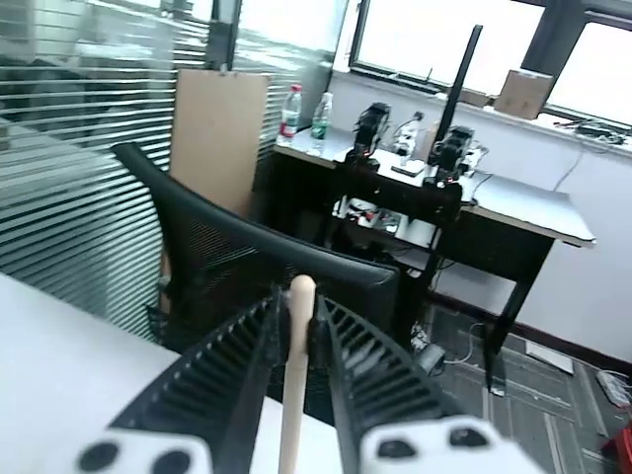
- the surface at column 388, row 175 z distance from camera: 118.0 centimeters.
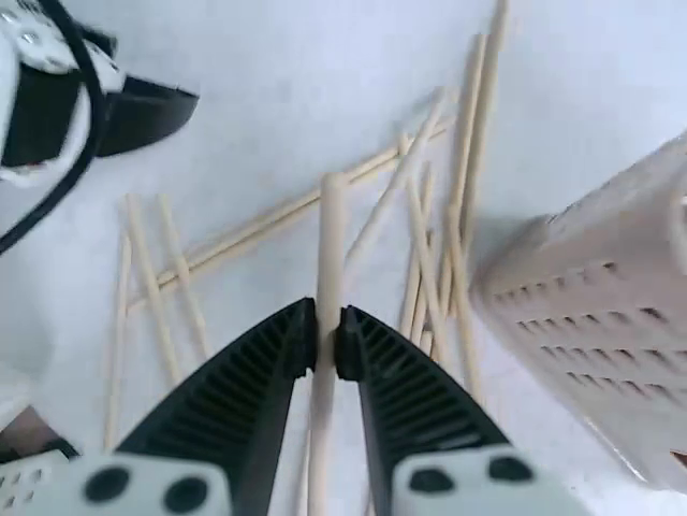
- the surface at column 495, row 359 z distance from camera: 25.4 centimeters.
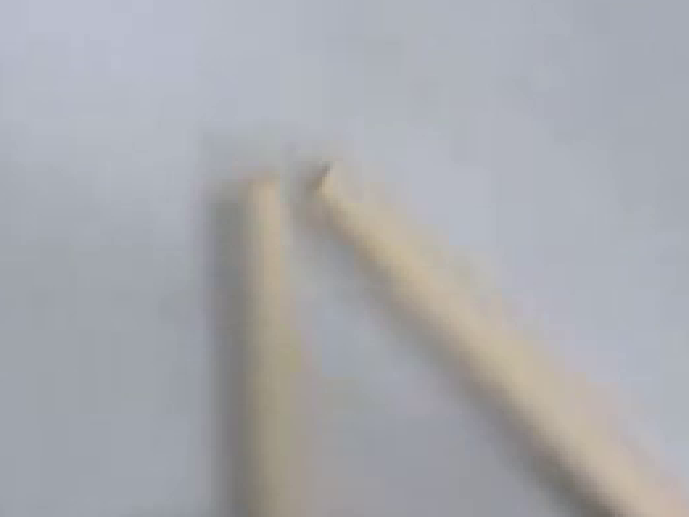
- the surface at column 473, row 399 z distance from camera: 12.6 centimeters.
